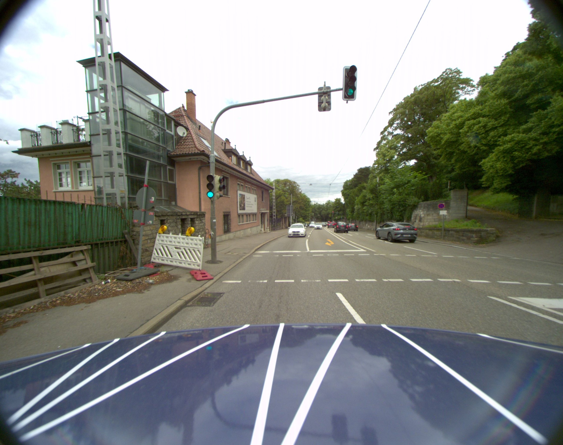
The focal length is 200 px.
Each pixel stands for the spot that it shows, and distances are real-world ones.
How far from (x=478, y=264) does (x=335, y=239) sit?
1096 centimetres

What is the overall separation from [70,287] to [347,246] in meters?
12.5

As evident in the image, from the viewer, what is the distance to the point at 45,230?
3.84 m

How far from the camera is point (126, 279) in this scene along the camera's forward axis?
4.73 meters

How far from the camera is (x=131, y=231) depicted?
20.0ft

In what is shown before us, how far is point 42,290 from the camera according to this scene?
3691 mm

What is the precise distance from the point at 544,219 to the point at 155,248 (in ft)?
81.4

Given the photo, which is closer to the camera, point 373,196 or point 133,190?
point 133,190

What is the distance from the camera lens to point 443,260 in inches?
335

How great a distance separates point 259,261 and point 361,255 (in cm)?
490

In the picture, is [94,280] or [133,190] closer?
[94,280]

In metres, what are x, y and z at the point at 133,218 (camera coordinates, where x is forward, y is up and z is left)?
(6.06, 0.17, 4.58)

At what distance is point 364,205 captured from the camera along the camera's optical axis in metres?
41.0

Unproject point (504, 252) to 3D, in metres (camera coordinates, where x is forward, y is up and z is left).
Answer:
(10.41, -1.47, -11.66)

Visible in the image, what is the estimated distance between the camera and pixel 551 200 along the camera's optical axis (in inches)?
574

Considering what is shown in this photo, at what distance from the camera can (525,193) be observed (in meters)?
15.8

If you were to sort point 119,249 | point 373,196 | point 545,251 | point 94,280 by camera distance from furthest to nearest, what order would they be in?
point 373,196 > point 545,251 > point 119,249 > point 94,280

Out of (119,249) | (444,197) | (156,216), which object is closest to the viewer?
(119,249)

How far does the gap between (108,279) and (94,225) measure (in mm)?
1372

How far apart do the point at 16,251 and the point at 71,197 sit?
10597 millimetres

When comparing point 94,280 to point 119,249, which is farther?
point 119,249

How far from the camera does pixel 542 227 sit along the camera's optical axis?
1297cm

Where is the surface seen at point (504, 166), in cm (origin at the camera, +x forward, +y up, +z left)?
(1292, 383, -1449)
